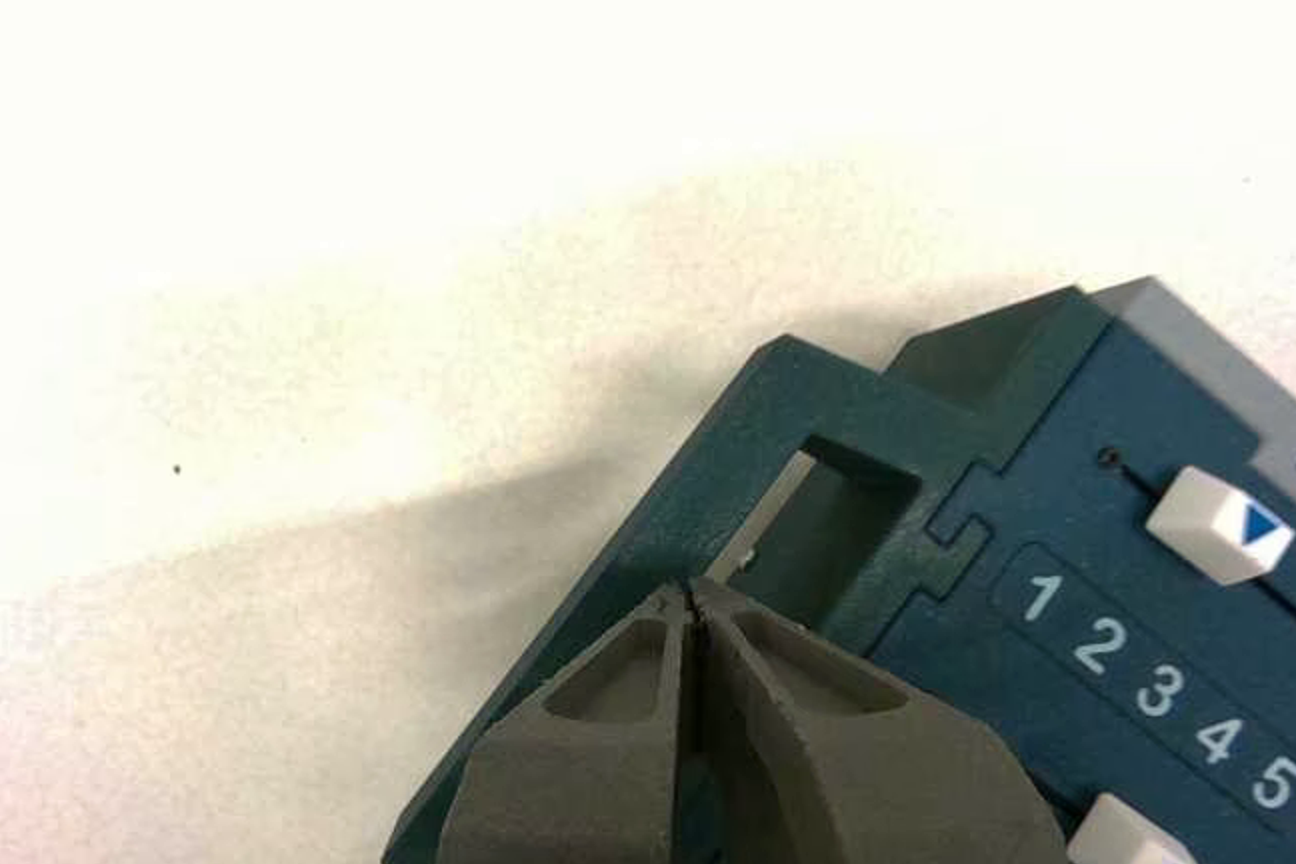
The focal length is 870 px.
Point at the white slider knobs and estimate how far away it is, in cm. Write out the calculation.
Pixel: (1221, 525)
Edge pixels: (1193, 566), (1245, 492)
Size in pixels = √((1245 - 1193)² + (566 - 492)²) = 90 px
Physical size ≈ 1.6 cm
Distance from the camera = focal length × physical size / size in pixels = 870 × 1.6 / 90 = 15.5 cm
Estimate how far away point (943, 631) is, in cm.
15.4
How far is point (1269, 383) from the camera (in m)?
0.161
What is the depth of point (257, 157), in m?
0.223
